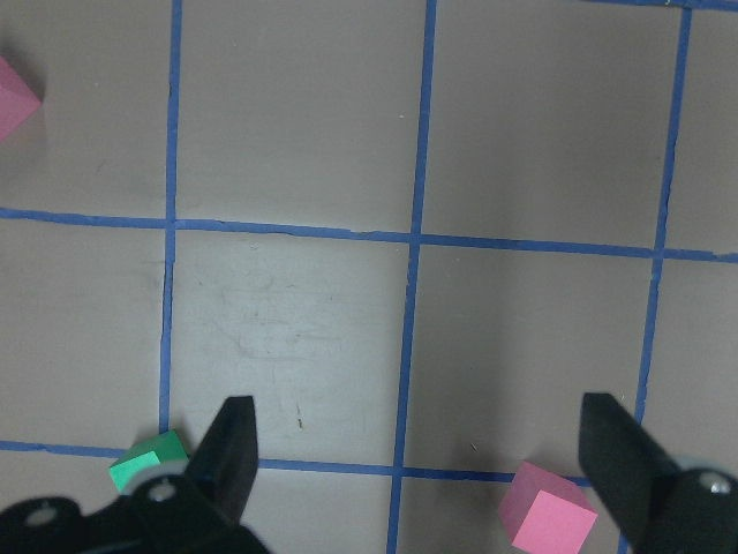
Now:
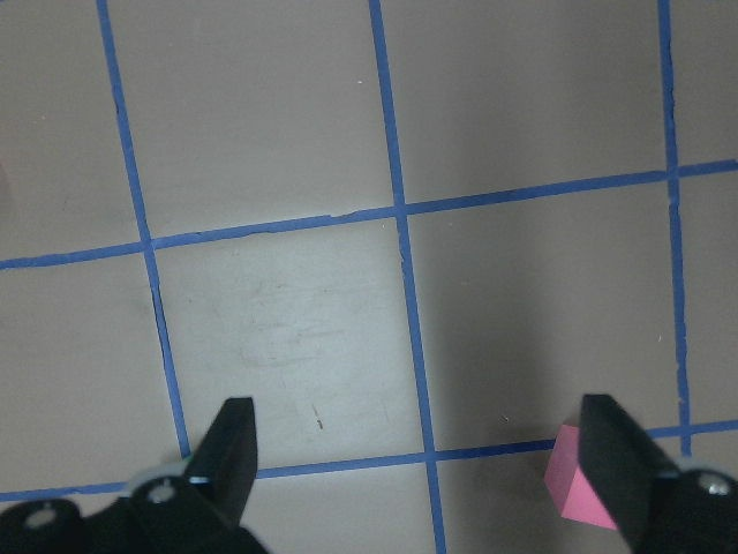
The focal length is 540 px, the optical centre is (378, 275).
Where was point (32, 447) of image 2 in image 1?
[10, 397]
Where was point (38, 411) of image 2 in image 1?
[24, 363]
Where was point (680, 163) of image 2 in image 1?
[666, 245]
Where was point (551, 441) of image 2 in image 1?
[511, 475]
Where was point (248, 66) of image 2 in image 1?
[303, 80]
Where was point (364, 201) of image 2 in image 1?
[384, 223]
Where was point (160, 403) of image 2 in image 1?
[149, 376]
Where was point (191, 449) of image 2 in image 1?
[170, 427]
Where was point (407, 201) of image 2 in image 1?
[423, 231]
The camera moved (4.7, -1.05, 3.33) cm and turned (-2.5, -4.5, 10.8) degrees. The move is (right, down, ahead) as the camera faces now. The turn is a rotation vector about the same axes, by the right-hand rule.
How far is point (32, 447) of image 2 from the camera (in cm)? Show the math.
Same point in image 1: (10, 397)
Lens distortion: small
Without the rotation = (10, 397) rotated by (2.5, 4.5, -10.8) degrees = (97, 426)
Disparity in x = 97 − 32 = 65 px
Pixels from centre = 97 − 378 = -281 px
Depth = (focal length × move right − pixels from centre × move ahead) ÷ disparity = (540 × 4.7 − (-281) × 3.33) ÷ 65 = (2538 − (-935.73)) ÷ 65 = 3473.73 ÷ 65 = 53.4 cm
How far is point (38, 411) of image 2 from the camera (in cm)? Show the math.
Same point in image 1: (24, 363)
Lens distortion: small
Without the rotation = (24, 363) rotated by (2.5, 4.5, -10.8) degrees = (103, 393)
Disparity in x = 103 − 38 = 65 px
Pixels from centre = 103 − 378 = -275 px
Depth = (focal length × move right − pixels from centre × move ahead) ÷ disparity = (540 × 4.7 − (-275) × 3.33) ÷ 65 = (2538 − (-915.75)) ÷ 65 = 3453.75 ÷ 65 = 53.1 cm
